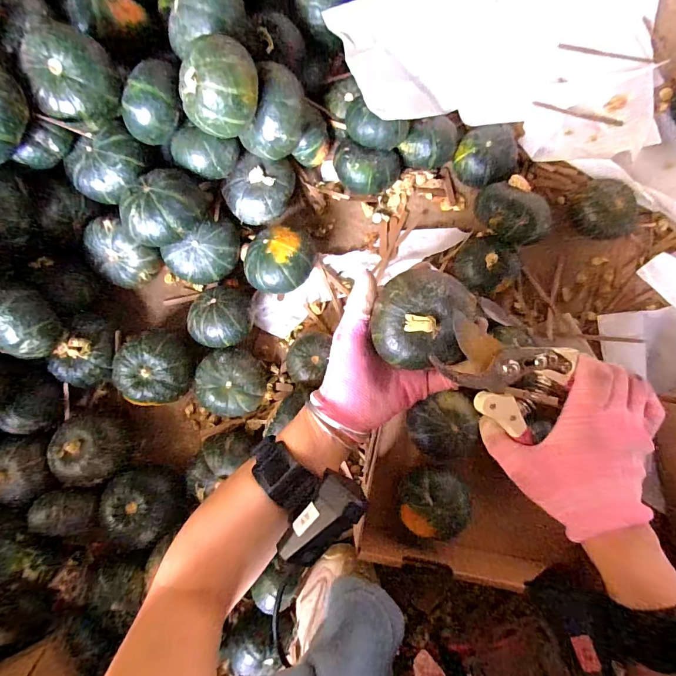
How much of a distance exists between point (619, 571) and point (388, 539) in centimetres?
23.9

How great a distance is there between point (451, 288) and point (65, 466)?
1.552 feet

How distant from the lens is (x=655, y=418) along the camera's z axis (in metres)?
0.290

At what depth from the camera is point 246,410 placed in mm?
471

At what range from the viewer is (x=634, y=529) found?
26.2 centimetres

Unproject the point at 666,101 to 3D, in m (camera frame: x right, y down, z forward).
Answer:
(0.445, -0.320, 0.515)

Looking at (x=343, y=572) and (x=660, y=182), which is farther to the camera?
(x=660, y=182)

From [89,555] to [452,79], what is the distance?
0.760 m

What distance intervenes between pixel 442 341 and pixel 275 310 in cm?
27.3

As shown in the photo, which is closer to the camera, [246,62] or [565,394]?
[565,394]

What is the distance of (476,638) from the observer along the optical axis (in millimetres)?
484

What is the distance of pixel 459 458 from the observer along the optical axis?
1.439 ft

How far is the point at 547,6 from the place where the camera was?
1.673 ft

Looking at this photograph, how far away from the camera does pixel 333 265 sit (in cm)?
51.4

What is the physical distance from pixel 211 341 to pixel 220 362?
2.9cm

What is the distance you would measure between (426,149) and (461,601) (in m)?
0.575

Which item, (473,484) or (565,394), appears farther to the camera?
(473,484)

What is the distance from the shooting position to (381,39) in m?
0.450

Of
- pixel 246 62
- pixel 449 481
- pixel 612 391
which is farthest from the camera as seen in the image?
pixel 449 481

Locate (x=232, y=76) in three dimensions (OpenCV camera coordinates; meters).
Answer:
(-0.094, -0.234, 0.339)

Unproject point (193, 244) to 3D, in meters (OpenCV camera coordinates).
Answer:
(-0.175, -0.112, 0.458)

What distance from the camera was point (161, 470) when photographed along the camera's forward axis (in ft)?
1.559

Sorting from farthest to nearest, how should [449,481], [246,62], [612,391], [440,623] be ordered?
[440,623]
[449,481]
[246,62]
[612,391]
